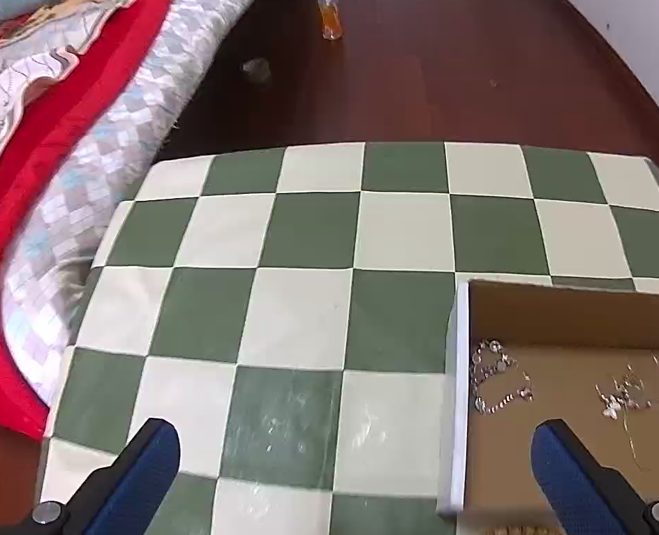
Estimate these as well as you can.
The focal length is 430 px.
Please tell me the depth of the spot at 523,336 as seen from the camera. Report lengths in centimetres. Say it as you would aloud. twenty-six centimetres
Which is at a greater distance from the camera, the spot at 72,469 or the spot at 203,111? the spot at 203,111
Can you tell if the spot at 579,102 is closer to the camera than the spot at 61,371? no
Tell me the distance between the camera and the spot at 606,429. Report lengths in centimetres. Say it as you would aloud. twenty-three centimetres
Camera distance of the spot at 116,197 in centimetres? Say it as you would aloud. forty-six centimetres
